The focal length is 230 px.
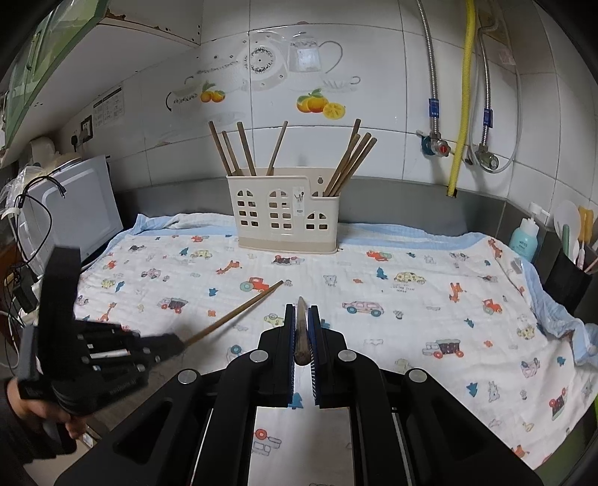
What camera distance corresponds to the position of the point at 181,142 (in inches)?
18.70

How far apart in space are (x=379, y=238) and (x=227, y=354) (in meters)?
0.366

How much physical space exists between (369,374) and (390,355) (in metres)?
0.192

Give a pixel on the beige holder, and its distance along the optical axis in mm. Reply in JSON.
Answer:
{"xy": [286, 209], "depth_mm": 380}

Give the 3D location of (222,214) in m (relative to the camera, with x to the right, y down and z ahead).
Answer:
(-0.184, -0.098, 0.531)

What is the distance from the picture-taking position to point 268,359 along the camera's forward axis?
0.078m

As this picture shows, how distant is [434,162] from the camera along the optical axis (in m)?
0.420

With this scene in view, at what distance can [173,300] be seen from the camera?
12.43 inches

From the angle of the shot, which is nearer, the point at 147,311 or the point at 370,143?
the point at 370,143

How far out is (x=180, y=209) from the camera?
1.778 ft

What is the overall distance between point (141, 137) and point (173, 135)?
0.123 metres

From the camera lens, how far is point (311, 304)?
307 mm

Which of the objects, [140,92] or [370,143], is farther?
[140,92]

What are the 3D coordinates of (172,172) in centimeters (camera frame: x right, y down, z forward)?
(-33.6, -21.7, 52.0)

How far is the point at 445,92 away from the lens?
0.323 meters

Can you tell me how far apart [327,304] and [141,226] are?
22.21 inches

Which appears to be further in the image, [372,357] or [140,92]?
[140,92]

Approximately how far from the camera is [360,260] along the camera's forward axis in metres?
0.395
